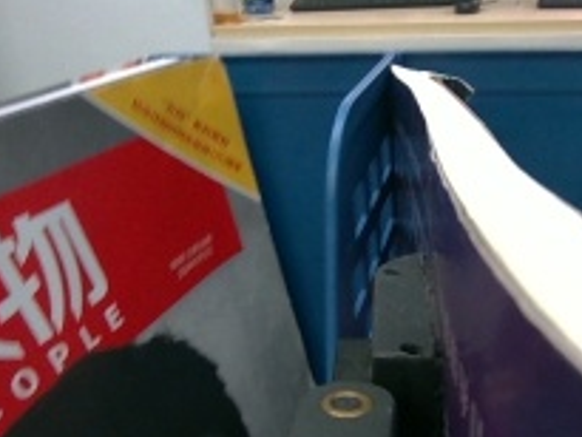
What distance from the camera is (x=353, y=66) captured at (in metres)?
0.203

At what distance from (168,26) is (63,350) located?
1.333 meters

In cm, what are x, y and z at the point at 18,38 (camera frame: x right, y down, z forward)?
(-58.8, -39.4, 151.7)

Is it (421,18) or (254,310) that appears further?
(421,18)

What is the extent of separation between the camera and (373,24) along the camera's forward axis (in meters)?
1.276

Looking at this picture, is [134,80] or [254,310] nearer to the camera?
[134,80]

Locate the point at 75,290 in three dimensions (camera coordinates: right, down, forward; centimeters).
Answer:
(-5.3, 1.9, 16.5)

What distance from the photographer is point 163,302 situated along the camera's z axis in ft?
0.621

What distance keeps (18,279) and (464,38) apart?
1201mm

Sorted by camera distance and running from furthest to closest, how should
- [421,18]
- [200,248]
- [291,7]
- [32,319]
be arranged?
[291,7], [421,18], [200,248], [32,319]

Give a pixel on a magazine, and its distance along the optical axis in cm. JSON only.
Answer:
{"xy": [12, 322], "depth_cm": 15.1}

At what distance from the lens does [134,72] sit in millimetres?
193

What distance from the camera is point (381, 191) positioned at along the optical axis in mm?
171

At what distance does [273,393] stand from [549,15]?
122.6cm

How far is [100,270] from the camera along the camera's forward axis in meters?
0.172

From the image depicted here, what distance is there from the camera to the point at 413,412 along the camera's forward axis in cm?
8.7

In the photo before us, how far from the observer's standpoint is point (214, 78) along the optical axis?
204mm

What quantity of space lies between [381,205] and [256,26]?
4.134ft
